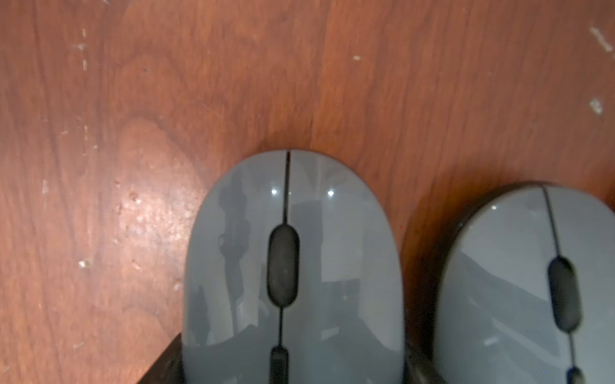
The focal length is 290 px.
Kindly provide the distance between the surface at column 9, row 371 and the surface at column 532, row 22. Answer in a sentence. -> That's roughly 20.9cm.
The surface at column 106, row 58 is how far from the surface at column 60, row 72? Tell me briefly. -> Looks like 1.4cm.
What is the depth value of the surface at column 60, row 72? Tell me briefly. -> 8.1cm from the camera.
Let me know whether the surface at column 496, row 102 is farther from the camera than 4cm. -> Yes.
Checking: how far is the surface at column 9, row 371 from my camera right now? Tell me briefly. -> Around 10.2cm.
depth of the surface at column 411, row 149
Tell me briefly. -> Maybe 9.4cm.
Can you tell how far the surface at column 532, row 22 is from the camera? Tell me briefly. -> About 8.7cm.
